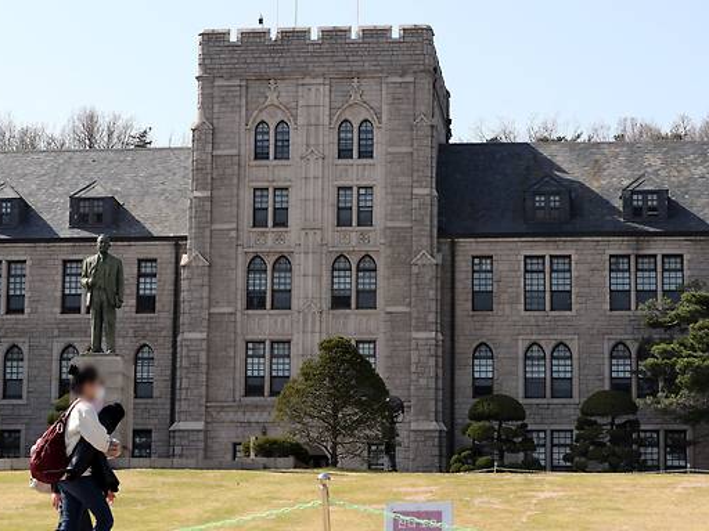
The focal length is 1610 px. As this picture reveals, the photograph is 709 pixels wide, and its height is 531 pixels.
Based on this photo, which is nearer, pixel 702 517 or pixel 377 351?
pixel 702 517

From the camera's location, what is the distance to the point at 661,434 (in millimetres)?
55073

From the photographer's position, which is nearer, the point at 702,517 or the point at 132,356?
the point at 702,517

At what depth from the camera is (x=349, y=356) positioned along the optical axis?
46818mm

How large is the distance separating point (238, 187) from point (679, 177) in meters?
16.1

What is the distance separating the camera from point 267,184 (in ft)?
186

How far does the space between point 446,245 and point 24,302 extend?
51.1ft

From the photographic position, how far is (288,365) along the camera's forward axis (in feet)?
183

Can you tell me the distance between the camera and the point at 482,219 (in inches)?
2271

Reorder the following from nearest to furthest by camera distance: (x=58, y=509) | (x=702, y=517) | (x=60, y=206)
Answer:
(x=58, y=509), (x=702, y=517), (x=60, y=206)

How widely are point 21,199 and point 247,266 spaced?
9.48m

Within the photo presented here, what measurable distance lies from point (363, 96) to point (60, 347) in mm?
14260

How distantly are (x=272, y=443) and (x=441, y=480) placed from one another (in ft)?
31.6

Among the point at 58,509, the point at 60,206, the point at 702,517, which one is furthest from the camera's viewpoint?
the point at 60,206

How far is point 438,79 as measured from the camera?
6010 cm

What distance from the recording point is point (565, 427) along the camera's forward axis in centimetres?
5542

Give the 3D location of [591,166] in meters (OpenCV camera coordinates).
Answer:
(8.83, -3.68, 59.98)

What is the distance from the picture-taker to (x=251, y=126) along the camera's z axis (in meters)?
56.8

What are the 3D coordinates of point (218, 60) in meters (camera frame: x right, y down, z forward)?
(-4.84, -7.29, 56.98)

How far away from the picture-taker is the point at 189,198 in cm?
5927

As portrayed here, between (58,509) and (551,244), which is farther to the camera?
(551,244)

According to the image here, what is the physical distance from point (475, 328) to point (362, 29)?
1124cm

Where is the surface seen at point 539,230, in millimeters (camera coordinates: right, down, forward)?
(6529, -1247, 56971)
